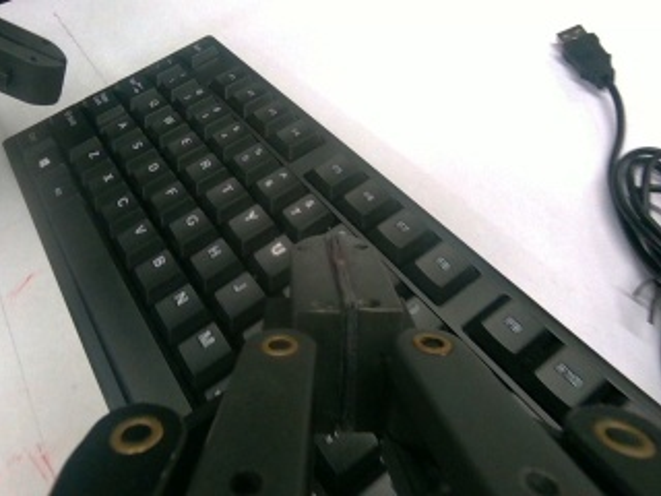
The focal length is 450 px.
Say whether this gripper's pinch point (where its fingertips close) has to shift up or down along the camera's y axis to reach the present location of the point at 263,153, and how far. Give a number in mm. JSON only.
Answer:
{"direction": "up", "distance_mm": 46}

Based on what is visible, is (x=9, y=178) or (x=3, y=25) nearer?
(x=3, y=25)

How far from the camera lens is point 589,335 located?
0.527 ft

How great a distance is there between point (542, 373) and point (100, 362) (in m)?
0.137

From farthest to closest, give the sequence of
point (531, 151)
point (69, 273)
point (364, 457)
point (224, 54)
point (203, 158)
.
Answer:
point (224, 54) > point (531, 151) > point (203, 158) > point (69, 273) > point (364, 457)

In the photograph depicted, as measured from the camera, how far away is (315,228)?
0.541 feet

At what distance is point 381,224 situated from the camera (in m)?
0.162

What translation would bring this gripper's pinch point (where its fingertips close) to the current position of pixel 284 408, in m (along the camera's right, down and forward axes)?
(-0.004, 0.014, -0.055)

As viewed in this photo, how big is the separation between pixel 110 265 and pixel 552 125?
0.205 metres

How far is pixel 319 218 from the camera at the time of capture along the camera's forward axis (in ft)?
0.543

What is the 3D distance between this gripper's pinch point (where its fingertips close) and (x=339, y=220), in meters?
0.057

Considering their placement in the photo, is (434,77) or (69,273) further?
(434,77)

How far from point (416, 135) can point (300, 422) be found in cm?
18.6

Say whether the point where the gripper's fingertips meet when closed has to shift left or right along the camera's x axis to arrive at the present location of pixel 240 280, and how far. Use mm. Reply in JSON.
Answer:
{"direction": "left", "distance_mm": 29}

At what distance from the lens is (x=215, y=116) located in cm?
20.3

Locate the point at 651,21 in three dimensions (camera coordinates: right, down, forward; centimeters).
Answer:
(17.4, -12.3, 26.1)

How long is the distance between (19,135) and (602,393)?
26.2cm

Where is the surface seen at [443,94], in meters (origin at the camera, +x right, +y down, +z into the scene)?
(0.057, -0.079, 0.235)

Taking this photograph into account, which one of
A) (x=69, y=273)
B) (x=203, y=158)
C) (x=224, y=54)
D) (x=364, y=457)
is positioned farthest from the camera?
(x=224, y=54)

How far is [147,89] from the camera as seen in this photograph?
22.1 centimetres

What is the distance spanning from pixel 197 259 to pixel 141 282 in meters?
0.022

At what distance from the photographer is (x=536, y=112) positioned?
0.738 ft

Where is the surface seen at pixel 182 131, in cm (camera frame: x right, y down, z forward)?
(-6.8, -5.4, 20.0)

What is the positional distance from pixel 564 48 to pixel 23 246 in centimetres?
28.7

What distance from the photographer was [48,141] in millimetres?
205

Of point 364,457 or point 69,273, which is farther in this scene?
point 69,273

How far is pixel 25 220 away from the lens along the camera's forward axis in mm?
201
